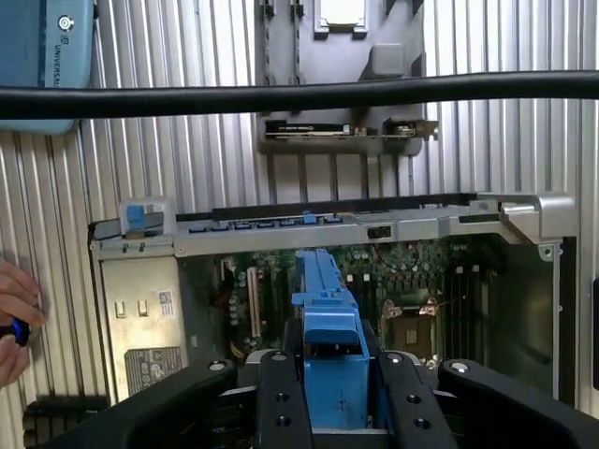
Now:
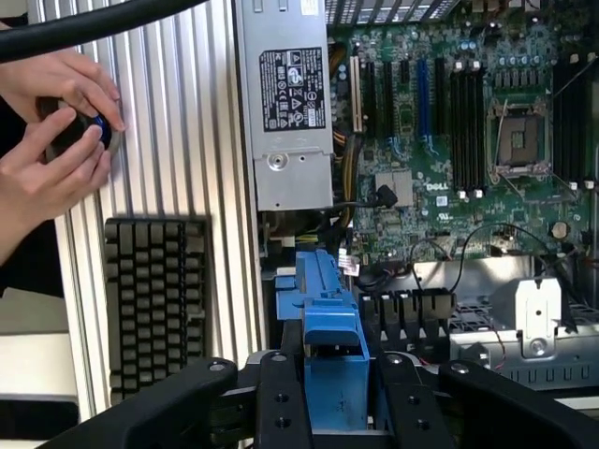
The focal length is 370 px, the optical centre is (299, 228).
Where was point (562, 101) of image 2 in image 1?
[453, 303]
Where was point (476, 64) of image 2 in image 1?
[366, 277]
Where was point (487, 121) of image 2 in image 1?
[381, 320]
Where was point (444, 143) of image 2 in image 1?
hidden
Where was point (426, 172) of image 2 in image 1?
hidden
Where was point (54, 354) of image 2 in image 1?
out of view
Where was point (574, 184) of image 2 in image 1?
hidden
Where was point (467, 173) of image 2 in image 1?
hidden
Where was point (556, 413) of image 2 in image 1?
on the gripper
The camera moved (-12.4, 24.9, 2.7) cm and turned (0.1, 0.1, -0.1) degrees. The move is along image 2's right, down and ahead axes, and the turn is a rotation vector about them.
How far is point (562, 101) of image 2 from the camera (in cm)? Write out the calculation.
In image 1: (453, 303)
Lens distortion: small
Without the rotation = (453, 303) rotated by (-0.1, -0.1, 0.1) degrees = (452, 304)
Shift in y = 304 - 101 = 203 px
Pixels from centre = 304 - 228 = 76 px
Depth = (focal length * move down - pixels from centre * move ahead) / shift = (370 * 24.9 - 76 * 2.7) / 203 = (9213 - 205.2) / 203 = 9007.8 / 203 = 44.4 cm
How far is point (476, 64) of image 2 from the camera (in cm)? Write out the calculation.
In image 1: (366, 277)
Lens distortion: small
Without the rotation = (366, 277) rotated by (-0.1, -0.1, 0.1) degrees = (365, 278)
Shift in y = 278 - 64 = 214 px
Pixels from centre = 278 - 228 = 50 px
Depth = (focal length * move down - pixels from centre * move ahead) / shift = (370 * 24.9 - 50 * 2.7) / 214 = (9213 - 135) / 214 = 9078 / 214 = 42.4 cm
